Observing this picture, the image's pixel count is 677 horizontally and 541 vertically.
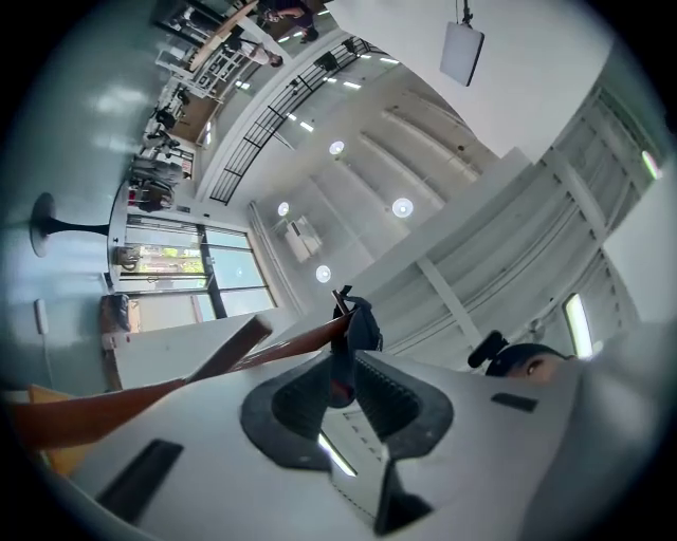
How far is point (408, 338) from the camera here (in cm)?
146.6

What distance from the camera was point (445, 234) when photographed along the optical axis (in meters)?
1.15

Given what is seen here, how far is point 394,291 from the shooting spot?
5.082ft

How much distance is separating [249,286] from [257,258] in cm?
132.0

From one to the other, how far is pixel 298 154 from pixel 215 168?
3.14 m

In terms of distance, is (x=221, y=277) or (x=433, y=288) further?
(x=221, y=277)

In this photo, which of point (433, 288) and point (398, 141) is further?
point (398, 141)

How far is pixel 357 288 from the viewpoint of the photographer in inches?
59.18

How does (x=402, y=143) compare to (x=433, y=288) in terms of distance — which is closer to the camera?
(x=433, y=288)

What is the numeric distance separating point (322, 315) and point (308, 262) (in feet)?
12.92

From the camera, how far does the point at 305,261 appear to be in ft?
17.84

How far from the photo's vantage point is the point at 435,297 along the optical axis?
1375mm

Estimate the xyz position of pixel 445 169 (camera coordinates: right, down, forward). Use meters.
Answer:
(3.337, -3.332, 4.029)

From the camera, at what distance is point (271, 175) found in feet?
18.48

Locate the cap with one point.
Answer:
(360,325)

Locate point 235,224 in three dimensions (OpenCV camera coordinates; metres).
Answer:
(-4.047, -1.889, 5.333)

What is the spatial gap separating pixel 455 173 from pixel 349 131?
4179 mm

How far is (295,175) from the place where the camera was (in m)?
5.83
